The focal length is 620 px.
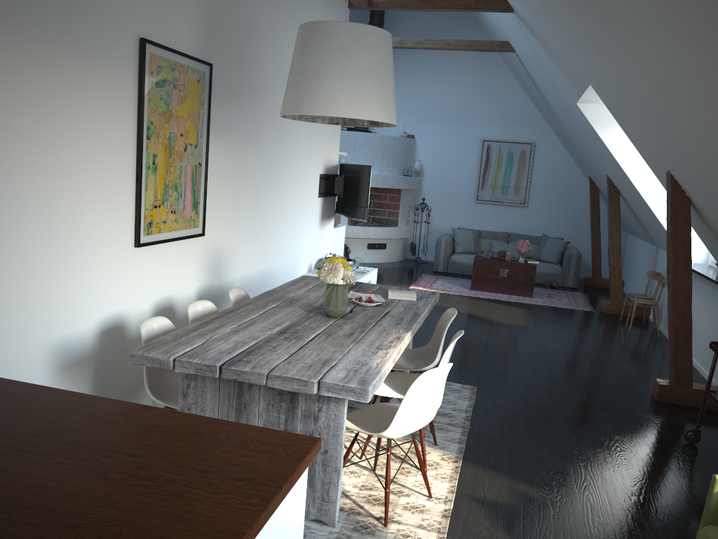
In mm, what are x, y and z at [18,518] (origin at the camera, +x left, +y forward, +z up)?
(709, 1294, -519)

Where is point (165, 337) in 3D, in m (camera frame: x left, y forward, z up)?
(0.96, 3.10, -0.34)

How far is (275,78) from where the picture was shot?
539 cm

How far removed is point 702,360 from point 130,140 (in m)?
5.51

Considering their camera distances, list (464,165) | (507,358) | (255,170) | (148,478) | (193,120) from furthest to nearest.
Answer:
(464,165) > (507,358) > (255,170) > (193,120) > (148,478)

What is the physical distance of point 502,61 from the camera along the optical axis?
11371mm

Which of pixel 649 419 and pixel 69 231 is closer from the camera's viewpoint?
pixel 69 231

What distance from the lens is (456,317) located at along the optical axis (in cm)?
753

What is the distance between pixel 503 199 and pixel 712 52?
9037 mm

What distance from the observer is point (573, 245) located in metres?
11.5

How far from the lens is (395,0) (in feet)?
22.9

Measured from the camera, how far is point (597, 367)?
593cm

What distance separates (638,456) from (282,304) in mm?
2505

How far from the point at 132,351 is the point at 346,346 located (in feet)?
3.40

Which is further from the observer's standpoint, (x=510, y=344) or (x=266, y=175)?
(x=510, y=344)

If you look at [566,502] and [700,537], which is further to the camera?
[566,502]

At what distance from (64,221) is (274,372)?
133cm

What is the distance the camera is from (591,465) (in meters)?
3.83

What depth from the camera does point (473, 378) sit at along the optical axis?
5304 millimetres

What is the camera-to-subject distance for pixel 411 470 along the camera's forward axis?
3.58 m

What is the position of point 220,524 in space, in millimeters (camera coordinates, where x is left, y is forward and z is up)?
(297, 1332, -546)

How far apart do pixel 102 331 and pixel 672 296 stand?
422 cm

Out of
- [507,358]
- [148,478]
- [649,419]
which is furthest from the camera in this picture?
[507,358]
